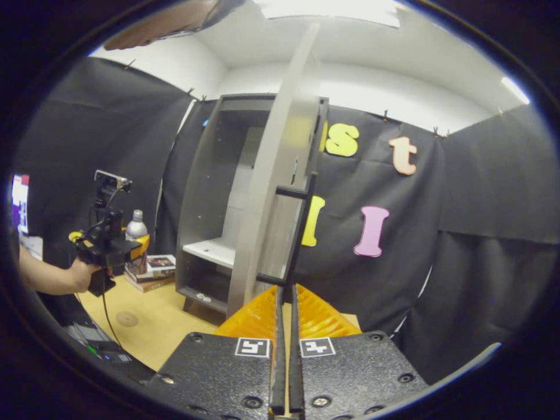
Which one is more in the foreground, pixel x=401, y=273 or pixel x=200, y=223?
pixel x=200, y=223
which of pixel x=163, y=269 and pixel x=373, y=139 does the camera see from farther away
pixel x=373, y=139
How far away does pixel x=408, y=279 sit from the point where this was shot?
about 83.0 centimeters
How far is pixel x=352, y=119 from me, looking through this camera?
about 100.4 centimeters
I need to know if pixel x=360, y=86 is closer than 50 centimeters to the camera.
no
